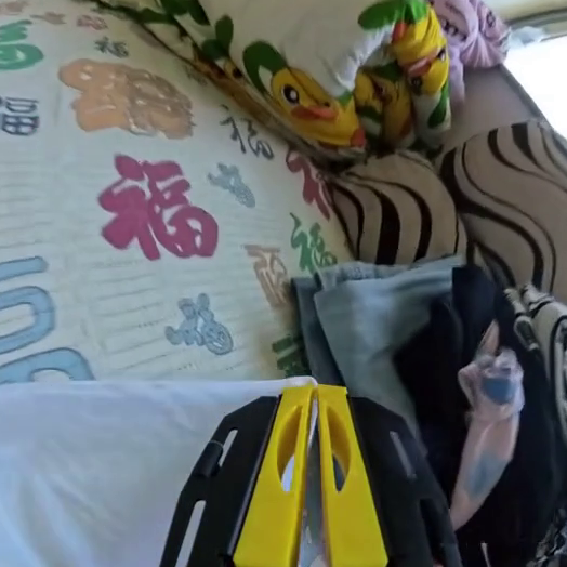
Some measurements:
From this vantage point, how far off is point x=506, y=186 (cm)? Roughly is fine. 41 cm
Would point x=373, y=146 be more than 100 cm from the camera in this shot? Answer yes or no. no
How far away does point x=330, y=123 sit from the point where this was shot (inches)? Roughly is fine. 18 in
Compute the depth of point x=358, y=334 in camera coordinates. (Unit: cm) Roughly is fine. 25 cm
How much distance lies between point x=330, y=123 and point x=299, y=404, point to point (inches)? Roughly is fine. 19 in
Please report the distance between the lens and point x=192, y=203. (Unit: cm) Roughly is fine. 28 cm
